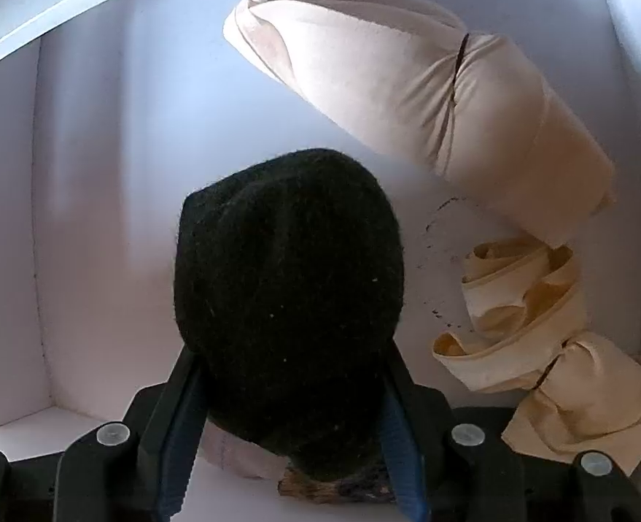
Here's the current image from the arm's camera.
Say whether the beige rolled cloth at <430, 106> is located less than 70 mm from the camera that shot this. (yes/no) No
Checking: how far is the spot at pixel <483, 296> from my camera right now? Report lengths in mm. 188 mm or so.
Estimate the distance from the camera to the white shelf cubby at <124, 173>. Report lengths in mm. 268 mm or so.
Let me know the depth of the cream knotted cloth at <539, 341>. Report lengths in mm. Close to 169 mm.
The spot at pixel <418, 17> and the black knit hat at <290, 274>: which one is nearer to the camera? Pretty sure it's the black knit hat at <290, 274>.
